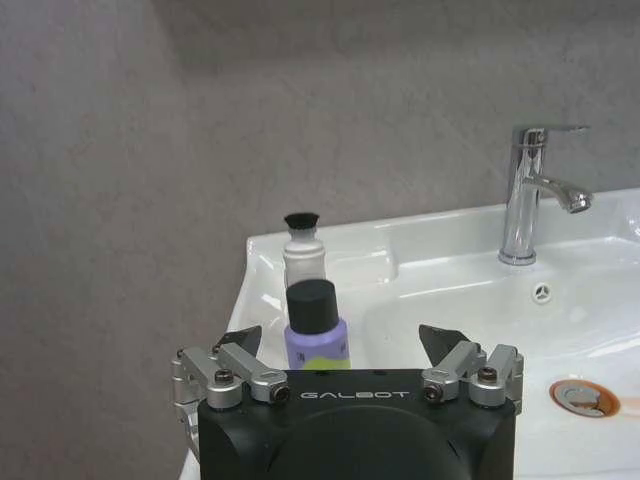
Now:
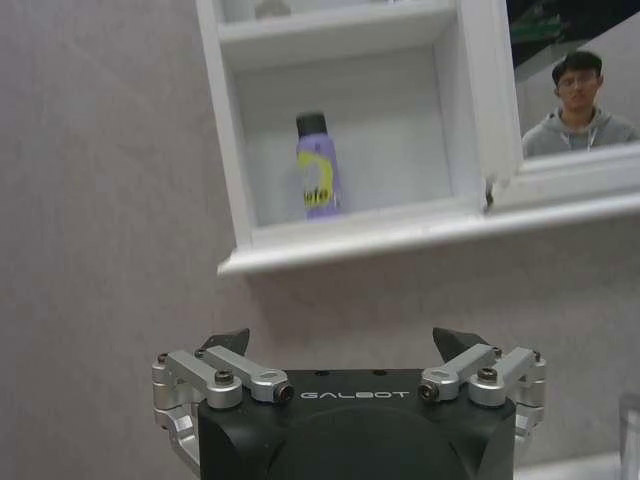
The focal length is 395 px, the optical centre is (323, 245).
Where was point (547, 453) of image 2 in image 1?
[449, 201]
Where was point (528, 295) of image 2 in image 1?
[443, 33]
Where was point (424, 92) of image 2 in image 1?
out of view
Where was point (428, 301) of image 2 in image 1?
[341, 32]
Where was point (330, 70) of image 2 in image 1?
out of view
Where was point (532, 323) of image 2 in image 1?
[445, 64]
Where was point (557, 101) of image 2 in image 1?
out of view
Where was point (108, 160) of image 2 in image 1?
out of view
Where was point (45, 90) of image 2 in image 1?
out of view
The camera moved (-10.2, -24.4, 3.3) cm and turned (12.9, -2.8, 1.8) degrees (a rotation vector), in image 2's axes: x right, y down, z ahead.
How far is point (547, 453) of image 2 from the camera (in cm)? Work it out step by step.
In image 1: (449, 201)
Lens distortion: small
Without the rotation = (449, 201) rotated by (-12.9, 2.8, -1.8) degrees = (471, 286)
Disparity in y = 286 - 453 = -167 px
Pixels from centre = 286 - 245 = 41 px
Depth = (focal length * move down - pixels from centre * move ahead) / disparity = (395 * (-24.4) - 41 * 3.3) / (-167) = (-9638 - 135.3) / (-167) = -9773.3 / (-167) = 58.5 cm
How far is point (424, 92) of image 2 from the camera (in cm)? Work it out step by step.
In image 1: out of view, so can't triangulate
Estimated depth ≈ 52.6 cm
